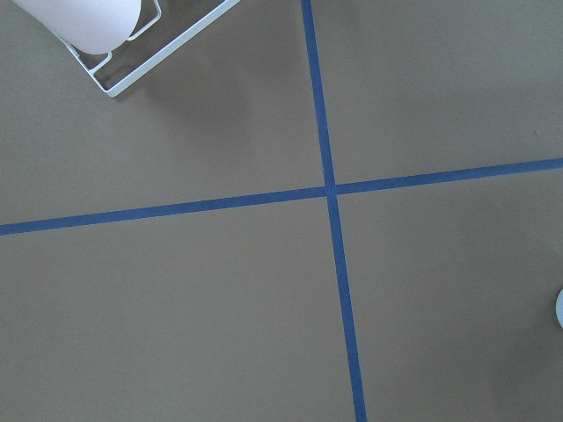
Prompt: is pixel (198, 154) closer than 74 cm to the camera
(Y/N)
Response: Y

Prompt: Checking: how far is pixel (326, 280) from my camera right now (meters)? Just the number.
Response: 0.389

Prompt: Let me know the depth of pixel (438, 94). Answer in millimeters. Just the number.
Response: 402

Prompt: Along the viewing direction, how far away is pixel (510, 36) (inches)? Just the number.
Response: 16.0

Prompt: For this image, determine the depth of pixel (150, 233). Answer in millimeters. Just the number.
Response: 396

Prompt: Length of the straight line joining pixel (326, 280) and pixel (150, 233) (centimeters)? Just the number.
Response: 17.5

